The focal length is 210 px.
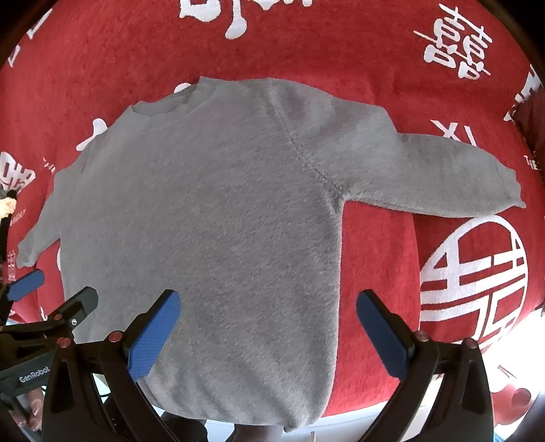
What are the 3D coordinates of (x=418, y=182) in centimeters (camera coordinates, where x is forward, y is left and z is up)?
(20.0, -17.9, 5.8)

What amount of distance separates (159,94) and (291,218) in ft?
1.018

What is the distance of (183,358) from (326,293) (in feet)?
0.554

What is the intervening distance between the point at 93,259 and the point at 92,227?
0.048m

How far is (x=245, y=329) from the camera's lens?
183 mm

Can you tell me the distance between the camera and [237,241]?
201mm

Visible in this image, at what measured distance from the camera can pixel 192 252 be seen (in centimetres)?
20.3

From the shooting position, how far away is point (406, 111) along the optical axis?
23.2cm

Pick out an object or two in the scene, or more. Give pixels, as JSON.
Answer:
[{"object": "light floor", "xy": [368, 411]}, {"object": "white round emblem", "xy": [474, 272]}]

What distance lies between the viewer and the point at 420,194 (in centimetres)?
19.3

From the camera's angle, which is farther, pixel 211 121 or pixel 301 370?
pixel 211 121

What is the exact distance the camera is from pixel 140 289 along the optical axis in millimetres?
200

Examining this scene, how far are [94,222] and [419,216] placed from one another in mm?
450

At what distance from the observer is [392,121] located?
0.779ft

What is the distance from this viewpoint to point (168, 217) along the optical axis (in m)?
0.213

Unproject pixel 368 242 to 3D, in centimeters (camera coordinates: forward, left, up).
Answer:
(19.7, -10.1, -1.2)
